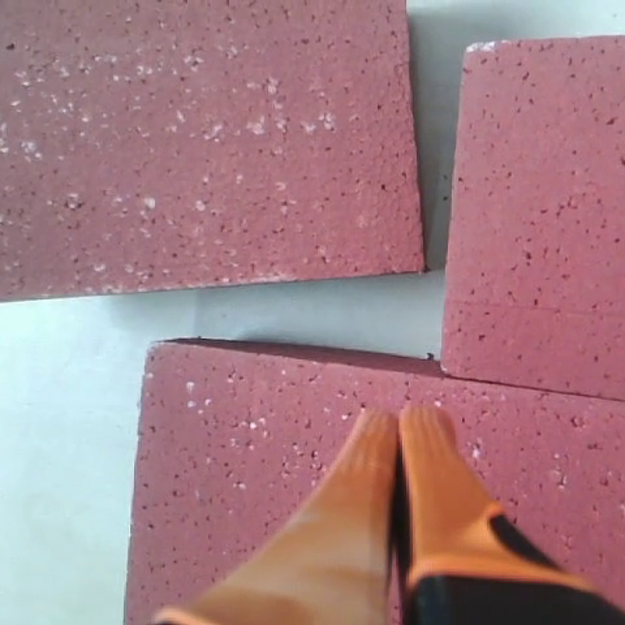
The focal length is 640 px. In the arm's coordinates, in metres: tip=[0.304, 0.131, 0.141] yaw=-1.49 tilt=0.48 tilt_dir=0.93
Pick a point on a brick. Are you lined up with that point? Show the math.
Brick: pixel (179, 143)
Going straight down, the gripper lands at: (508, 367)
Error right in the image ≈ -0.121 m
Error up in the image ≈ 0.076 m
Image right, in the arm's axes = (cos(yaw), sin(yaw)) = (cos(-1.49), sin(-1.49)) = (0.081, -0.997)
Image up, in the arm's axes = (-sin(yaw), cos(yaw)) = (0.997, 0.081)
Move = error right × image right + error up × image up = -0.121 × (0.081, -0.997) + 0.076 × (0.997, 0.081) = (0.066, 0.127) m
Target = tip + move = (0.304, 0.131) + (0.066, 0.127) = (0.370, 0.258) m
Length of the move = √(0.066² + 0.127²) = 0.143 m
Lined up (within 0.02 m)? 0.143 ≥ 0.02, so no
